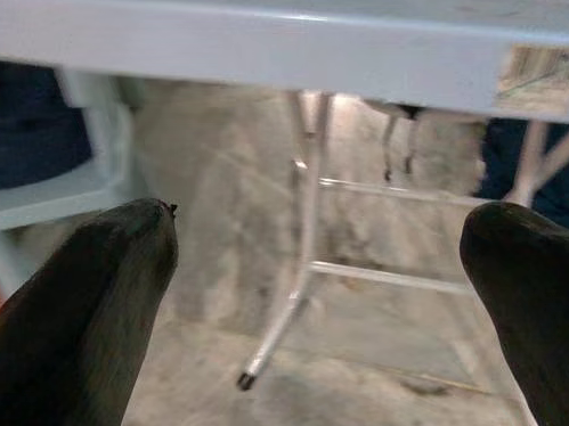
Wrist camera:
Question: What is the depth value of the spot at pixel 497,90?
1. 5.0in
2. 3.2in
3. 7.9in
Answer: 3.

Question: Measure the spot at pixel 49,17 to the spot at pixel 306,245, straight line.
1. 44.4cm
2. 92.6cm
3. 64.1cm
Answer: 3.

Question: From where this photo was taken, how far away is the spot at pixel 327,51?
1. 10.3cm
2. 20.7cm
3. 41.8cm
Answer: 2.

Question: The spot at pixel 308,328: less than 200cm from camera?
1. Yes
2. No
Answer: 1.

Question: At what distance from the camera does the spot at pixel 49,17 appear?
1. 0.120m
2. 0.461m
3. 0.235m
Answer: 3.

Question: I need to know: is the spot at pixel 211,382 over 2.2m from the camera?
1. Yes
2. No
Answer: 2.

